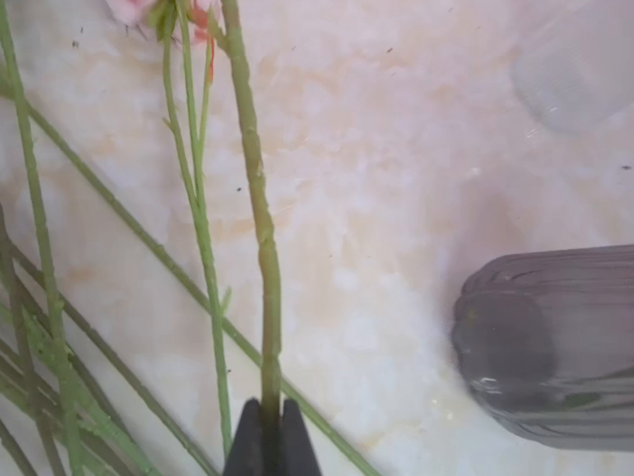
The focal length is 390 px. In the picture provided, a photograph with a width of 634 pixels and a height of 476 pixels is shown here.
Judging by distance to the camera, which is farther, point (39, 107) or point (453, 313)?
point (453, 313)

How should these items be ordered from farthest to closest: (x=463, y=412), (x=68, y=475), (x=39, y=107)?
(x=463, y=412) → (x=39, y=107) → (x=68, y=475)

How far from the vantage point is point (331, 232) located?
10.18 inches

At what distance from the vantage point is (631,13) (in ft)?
0.948

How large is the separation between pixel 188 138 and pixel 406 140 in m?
0.163

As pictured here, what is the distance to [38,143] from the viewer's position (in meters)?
0.202

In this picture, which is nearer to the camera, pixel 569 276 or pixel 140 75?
pixel 569 276

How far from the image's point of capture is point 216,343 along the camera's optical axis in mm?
213

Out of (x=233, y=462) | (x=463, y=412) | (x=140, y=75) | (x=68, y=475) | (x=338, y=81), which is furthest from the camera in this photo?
(x=338, y=81)

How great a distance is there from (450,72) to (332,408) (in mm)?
267

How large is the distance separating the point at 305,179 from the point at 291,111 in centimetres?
4.9

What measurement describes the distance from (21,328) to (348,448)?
17.4 cm

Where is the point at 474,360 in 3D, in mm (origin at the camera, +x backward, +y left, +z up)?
(-253, -91, -66)

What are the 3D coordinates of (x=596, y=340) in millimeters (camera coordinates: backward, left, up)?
(-197, -123, -41)

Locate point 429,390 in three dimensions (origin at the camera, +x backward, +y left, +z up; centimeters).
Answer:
(-25.8, -6.6, -8.5)

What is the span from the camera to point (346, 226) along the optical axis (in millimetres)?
264

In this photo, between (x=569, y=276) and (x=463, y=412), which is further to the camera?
(x=463, y=412)

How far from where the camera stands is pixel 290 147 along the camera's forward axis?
263 mm

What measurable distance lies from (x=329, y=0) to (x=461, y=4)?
0.140 meters

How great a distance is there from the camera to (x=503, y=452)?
0.876ft

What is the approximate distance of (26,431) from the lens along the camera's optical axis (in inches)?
6.83

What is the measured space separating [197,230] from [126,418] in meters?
0.096

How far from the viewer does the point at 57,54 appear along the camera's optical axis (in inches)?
8.53
